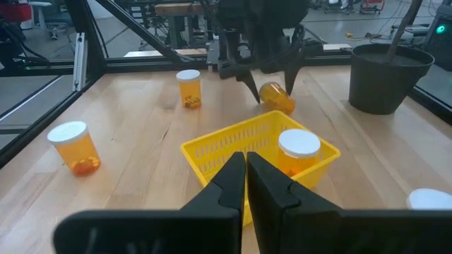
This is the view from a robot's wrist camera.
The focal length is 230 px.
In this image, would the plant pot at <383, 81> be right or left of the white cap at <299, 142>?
right
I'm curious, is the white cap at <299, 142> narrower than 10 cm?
yep
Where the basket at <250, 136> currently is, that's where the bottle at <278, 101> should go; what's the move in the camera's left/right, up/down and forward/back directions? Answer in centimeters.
6.3 cm to the left, 6.1 cm down, 9.9 cm back
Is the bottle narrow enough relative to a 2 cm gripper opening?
nope
